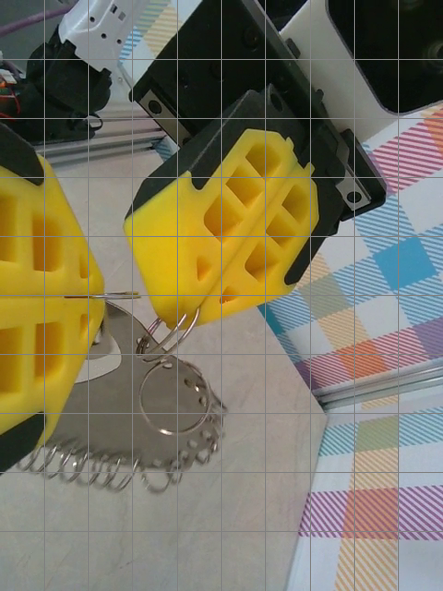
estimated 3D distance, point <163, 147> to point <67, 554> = 725 millimetres
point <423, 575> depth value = 467 millimetres
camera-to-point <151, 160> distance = 717 millimetres
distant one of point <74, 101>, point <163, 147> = point <163, 147>
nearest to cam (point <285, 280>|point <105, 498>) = point <285, 280>
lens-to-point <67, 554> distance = 354 millimetres
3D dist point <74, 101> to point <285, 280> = 467 millimetres
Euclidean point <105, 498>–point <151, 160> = 584 millimetres
